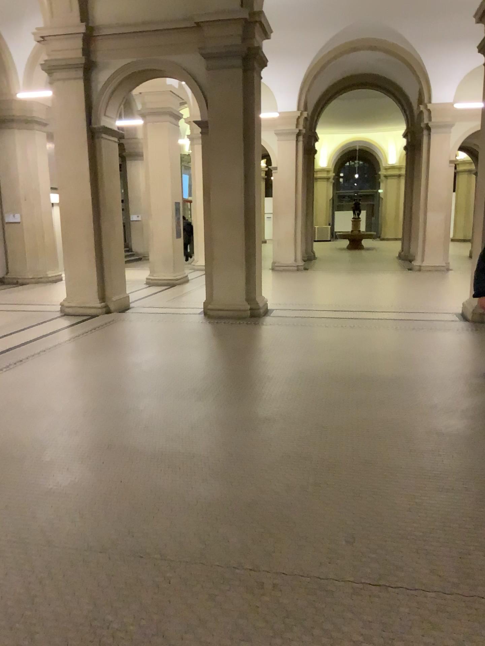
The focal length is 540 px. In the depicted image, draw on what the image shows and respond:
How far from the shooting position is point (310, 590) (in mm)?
2395

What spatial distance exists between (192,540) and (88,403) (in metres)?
2.33

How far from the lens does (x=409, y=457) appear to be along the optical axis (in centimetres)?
369

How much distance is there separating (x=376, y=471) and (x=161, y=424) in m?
1.75

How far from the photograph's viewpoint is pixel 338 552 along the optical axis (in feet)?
8.73

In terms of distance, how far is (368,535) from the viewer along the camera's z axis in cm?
280

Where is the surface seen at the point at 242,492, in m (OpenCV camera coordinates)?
(0.01, 1.07, 3.26)

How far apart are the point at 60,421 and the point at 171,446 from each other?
3.59 ft

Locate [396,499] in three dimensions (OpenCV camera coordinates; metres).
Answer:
(0.91, 1.08, 3.14)

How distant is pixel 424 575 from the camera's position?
2.49 metres

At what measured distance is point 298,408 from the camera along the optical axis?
4625mm

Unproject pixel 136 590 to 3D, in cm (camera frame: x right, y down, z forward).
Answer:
(-47, 123, 241)

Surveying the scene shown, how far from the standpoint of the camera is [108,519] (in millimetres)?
2971

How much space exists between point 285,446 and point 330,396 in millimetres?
1137

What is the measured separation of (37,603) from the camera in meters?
2.33

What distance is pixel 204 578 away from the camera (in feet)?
8.16
